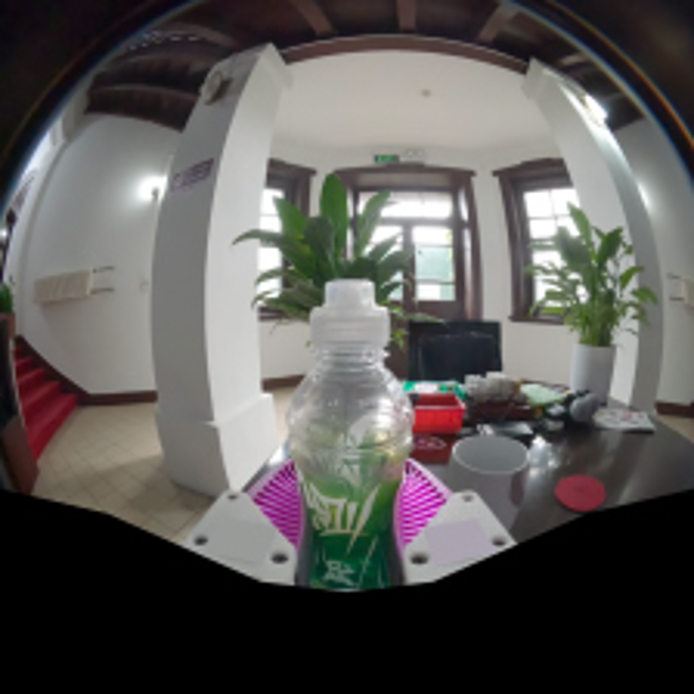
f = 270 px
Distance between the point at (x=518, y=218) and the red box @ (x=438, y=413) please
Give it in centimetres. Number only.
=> 371
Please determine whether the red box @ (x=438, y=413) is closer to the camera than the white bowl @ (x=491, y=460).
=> no
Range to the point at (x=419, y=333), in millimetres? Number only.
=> 1129
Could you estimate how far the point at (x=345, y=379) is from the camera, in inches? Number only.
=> 4
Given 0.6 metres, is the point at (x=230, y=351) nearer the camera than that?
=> no
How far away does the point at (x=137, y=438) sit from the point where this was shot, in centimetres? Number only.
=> 159
